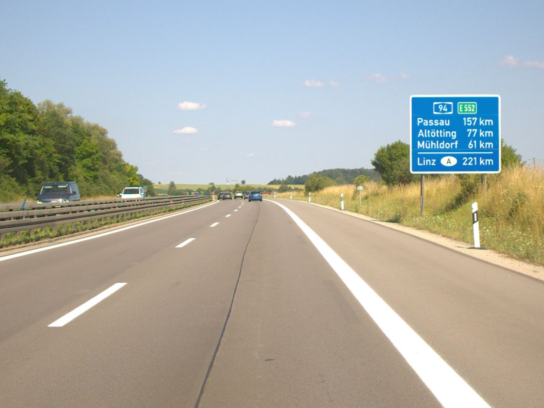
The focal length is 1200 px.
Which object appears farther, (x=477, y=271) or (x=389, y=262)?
(x=389, y=262)

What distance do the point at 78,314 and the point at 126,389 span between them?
18.0 feet

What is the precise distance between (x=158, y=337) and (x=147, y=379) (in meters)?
2.66

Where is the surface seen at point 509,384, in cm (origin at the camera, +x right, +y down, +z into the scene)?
(180, 136, 909)

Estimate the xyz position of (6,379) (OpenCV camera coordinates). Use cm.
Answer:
(-209, 137, 949)

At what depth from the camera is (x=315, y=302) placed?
1525 centimetres

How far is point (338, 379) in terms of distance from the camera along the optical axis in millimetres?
9319

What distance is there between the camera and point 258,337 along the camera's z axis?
12.0 metres

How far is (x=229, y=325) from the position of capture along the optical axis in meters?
12.9

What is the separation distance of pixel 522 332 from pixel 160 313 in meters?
4.39

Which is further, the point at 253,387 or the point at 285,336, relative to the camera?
the point at 285,336

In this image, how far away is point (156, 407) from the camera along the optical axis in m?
8.11

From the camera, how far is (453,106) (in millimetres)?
46322

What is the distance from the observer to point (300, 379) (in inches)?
370

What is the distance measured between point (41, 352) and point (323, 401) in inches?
141

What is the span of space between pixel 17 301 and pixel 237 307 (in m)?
3.12

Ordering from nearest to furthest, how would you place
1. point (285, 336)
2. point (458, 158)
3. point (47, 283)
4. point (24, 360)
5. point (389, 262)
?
point (24, 360) < point (285, 336) < point (47, 283) < point (389, 262) < point (458, 158)

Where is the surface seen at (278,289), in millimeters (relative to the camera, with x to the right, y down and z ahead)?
(93, 1223, 17323)

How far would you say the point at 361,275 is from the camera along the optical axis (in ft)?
63.2

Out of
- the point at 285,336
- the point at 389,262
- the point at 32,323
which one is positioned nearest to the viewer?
the point at 285,336

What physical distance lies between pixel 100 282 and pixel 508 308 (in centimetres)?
714

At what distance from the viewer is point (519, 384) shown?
8.94 metres

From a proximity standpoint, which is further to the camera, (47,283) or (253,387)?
(47,283)
